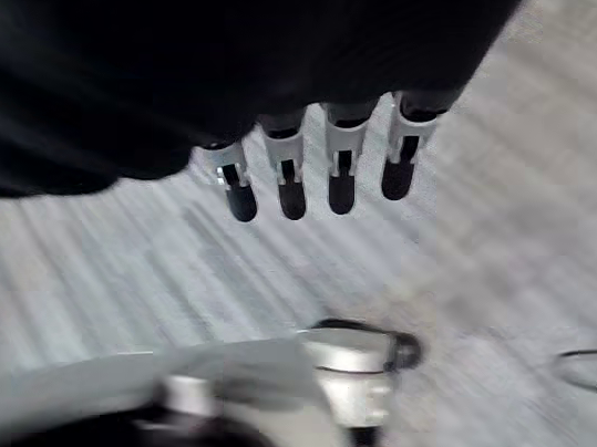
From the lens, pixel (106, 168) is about 7.9 centimetres away.
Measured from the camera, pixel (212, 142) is 8.5 centimetres away.
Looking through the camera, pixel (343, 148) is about 16.0 centimetres away.
